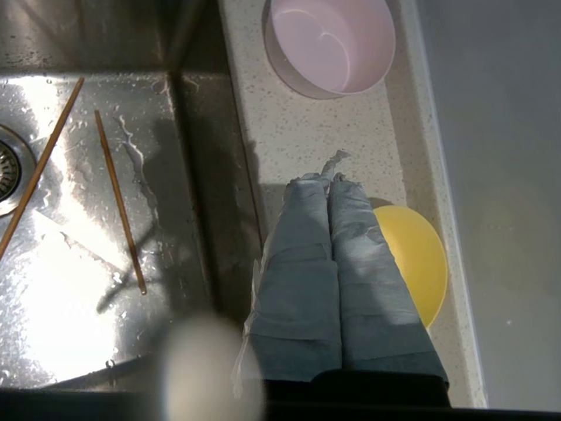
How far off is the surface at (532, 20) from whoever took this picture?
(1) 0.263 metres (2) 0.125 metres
1
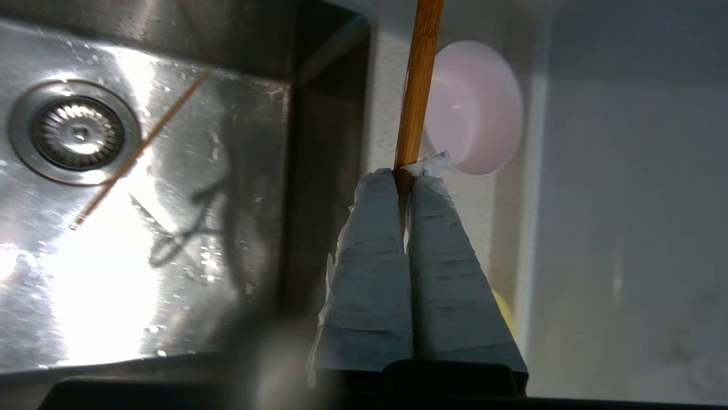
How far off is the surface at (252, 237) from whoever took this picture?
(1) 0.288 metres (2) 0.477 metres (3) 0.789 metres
2
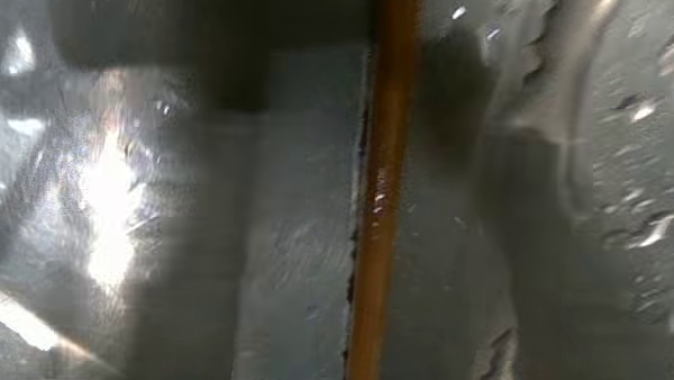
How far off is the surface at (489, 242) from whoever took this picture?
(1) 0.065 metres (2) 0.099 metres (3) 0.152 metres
3
